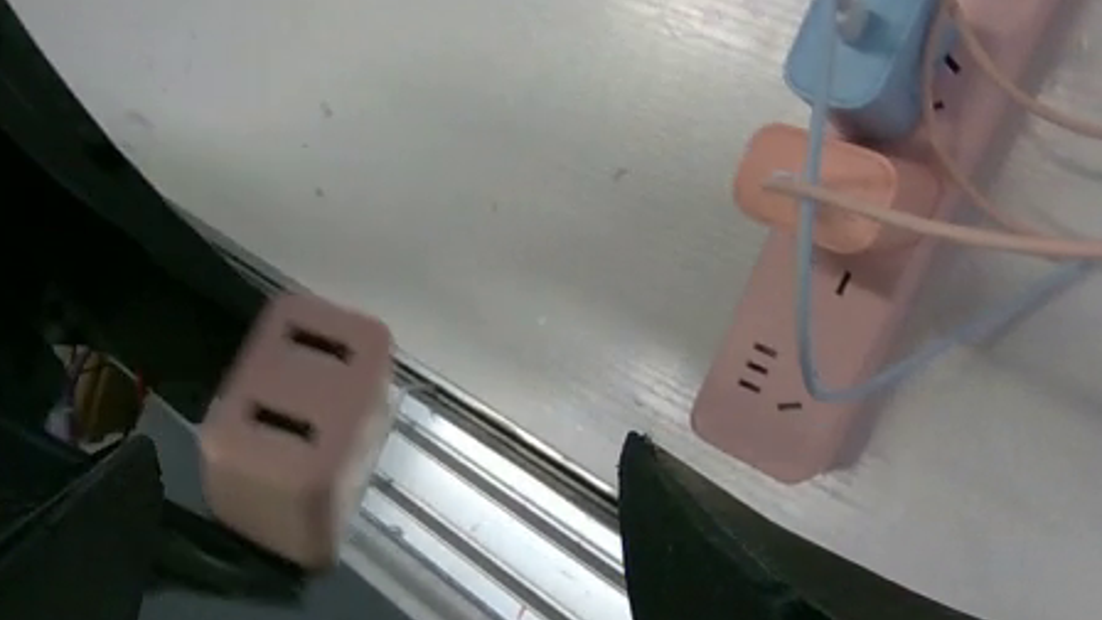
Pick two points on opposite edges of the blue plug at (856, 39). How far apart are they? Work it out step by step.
Physical size ~ 3.1 cm
Edges: (800, 31), (922, 50)
Size in the image = sqrt((922 - 800)**2 + (50 - 31)**2) = 123 px
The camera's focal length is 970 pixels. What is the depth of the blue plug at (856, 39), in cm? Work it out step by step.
Distance = focal length * physical size / size in the image = 970 * 3.1 / 123 = 24.4 cm
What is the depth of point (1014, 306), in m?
0.290
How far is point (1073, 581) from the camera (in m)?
0.280
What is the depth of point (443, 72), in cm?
42.8
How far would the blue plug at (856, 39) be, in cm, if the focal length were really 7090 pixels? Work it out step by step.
Distance = focal length * physical size / size in the image = 7090 * 3.1 / 123 = 178.7 cm
